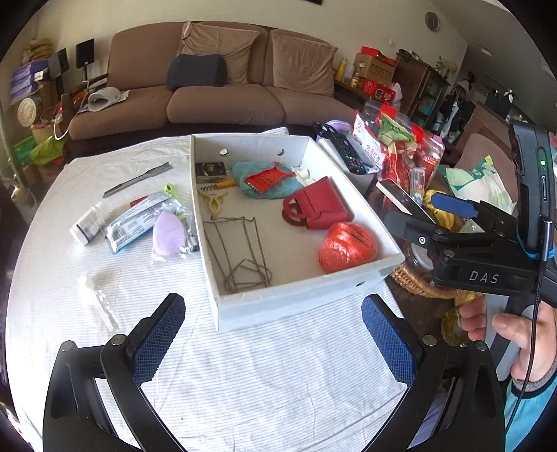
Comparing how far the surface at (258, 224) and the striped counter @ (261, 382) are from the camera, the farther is the surface at (258, 224).
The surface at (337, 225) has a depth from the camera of 14 inches.
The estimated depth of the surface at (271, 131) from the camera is 26 inches.
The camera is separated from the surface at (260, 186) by 18 inches.
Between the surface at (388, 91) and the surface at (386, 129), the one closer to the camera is the surface at (386, 129).
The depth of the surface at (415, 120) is 74 inches.
